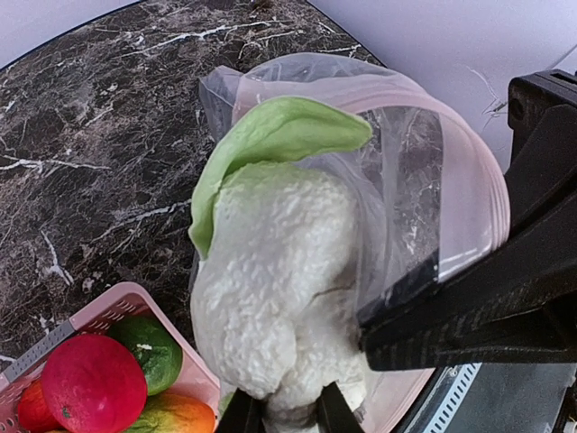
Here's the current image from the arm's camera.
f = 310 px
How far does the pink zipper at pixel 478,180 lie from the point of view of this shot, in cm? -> 5.2
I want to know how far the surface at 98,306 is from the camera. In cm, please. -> 19.6
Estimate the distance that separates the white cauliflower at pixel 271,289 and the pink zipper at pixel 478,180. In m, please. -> 0.051
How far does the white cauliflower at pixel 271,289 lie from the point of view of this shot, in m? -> 0.072
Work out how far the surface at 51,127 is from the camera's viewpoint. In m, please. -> 0.305
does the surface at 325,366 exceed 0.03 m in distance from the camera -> yes
